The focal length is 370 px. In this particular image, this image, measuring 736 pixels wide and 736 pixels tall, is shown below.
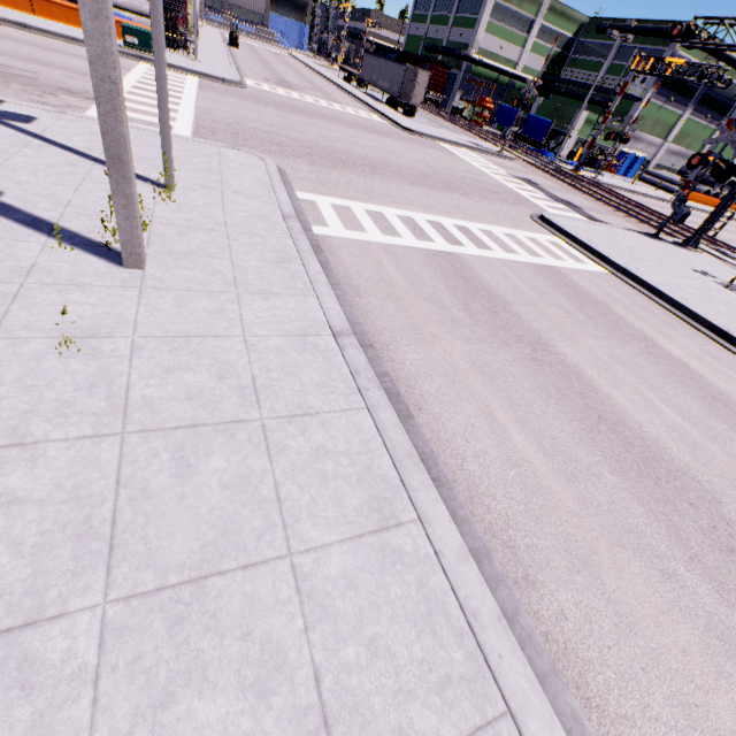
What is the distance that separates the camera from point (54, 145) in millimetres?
7996

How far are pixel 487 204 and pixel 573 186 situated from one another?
51.3 feet

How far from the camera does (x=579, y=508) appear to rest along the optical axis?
14.7 ft

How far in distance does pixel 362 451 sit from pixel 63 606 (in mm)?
2571

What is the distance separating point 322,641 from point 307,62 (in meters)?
74.2

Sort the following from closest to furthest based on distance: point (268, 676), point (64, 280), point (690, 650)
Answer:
point (268, 676)
point (690, 650)
point (64, 280)

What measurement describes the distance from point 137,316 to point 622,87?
1674 inches

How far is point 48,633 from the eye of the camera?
7.52 ft

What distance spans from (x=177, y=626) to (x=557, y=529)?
3834mm

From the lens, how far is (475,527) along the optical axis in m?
3.85

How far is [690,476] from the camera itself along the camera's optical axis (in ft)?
18.1

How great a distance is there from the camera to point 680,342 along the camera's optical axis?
9562 mm

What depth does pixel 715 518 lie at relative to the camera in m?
4.99

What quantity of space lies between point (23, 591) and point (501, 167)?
3093 cm

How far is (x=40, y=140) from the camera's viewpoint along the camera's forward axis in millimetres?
7988

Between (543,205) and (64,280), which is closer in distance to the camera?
(64,280)

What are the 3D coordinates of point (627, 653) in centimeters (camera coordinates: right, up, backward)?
(237, -261, -336)

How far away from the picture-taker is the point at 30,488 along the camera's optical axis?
9.42 feet

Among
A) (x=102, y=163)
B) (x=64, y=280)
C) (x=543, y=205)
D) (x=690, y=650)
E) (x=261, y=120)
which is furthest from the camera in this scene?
(x=543, y=205)

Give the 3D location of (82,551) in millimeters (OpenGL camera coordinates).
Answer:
(-2060, -1322, -2652)

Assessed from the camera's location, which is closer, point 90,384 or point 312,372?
point 90,384

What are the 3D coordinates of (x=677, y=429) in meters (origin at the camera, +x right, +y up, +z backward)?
(5.39, -1.07, -6.40)

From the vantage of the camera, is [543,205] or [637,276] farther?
[543,205]
